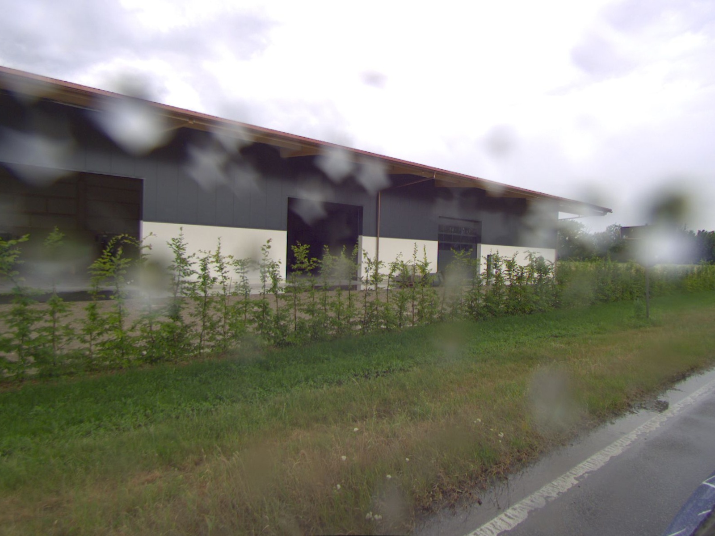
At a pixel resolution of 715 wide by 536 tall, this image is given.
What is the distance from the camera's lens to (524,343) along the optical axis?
384 inches

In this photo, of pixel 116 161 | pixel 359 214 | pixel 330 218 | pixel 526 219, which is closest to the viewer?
pixel 116 161

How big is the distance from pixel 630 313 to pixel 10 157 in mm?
24115

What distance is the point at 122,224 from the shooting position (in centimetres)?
4054

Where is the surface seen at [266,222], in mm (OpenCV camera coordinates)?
(-5236, -2528, 25571)

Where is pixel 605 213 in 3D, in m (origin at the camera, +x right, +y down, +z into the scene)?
(25.16, -5.34, 44.82)

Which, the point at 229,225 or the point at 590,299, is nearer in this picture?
the point at 590,299

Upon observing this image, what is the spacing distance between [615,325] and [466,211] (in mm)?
26917

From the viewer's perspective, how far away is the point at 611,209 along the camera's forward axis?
147ft

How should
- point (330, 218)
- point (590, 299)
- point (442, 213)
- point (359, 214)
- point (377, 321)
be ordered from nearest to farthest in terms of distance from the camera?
point (377, 321) → point (590, 299) → point (359, 214) → point (442, 213) → point (330, 218)

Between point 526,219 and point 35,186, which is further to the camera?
point 526,219

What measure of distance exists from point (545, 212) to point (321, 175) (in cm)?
2867

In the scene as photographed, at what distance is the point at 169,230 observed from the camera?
22.2 meters

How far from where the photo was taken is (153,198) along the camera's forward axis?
21636 millimetres

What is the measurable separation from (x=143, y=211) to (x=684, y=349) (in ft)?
70.3

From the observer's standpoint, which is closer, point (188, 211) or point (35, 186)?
point (188, 211)

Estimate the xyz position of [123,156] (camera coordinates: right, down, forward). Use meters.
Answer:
(-10.93, -5.03, 20.75)

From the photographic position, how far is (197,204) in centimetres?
2301

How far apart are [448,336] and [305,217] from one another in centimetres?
4497

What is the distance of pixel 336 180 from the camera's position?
1131 inches

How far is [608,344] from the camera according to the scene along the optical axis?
8868 millimetres

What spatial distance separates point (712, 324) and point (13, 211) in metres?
44.1

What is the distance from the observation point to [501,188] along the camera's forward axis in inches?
1443
